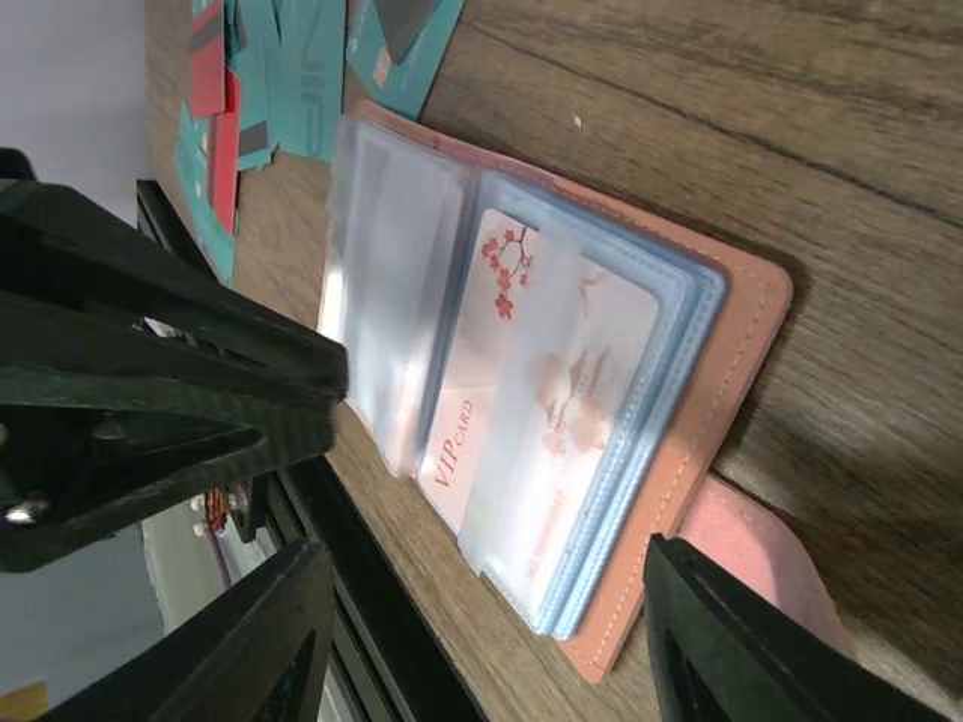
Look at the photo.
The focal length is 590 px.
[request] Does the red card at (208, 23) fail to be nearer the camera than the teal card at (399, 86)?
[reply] Yes
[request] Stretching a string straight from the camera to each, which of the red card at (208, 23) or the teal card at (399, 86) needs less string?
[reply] The teal card
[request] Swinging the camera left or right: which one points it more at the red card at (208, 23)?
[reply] Left
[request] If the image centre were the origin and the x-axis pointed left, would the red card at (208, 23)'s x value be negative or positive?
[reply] Positive
